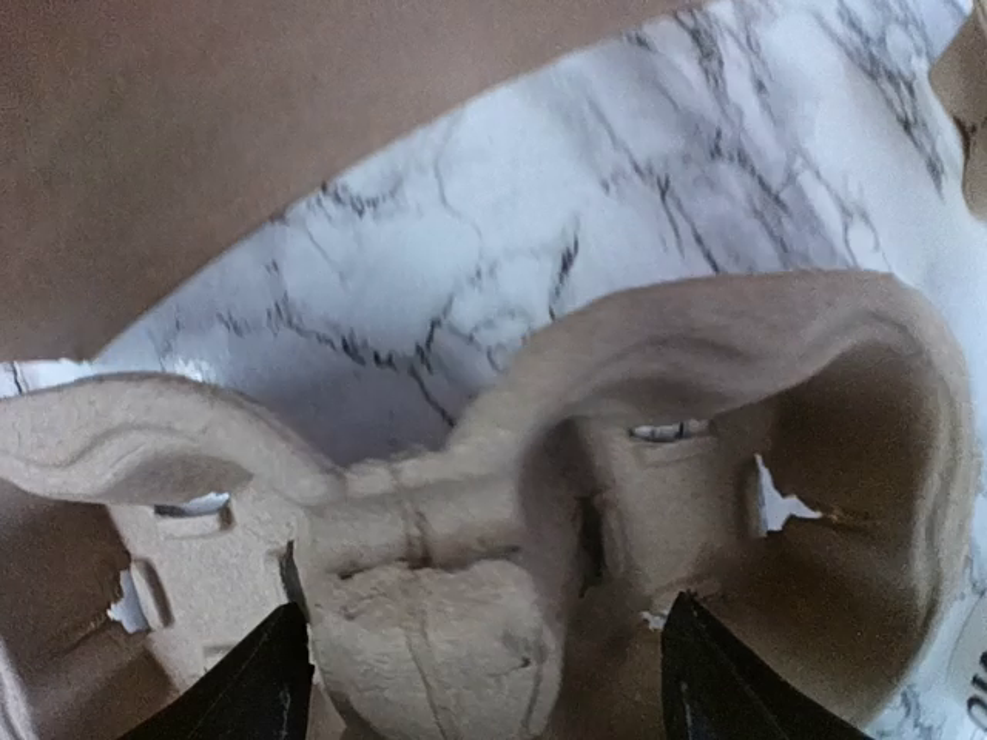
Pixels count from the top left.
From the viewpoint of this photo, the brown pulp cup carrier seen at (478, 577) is 0.07 metres away.
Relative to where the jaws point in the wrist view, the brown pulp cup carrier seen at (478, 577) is 0.03 metres up.
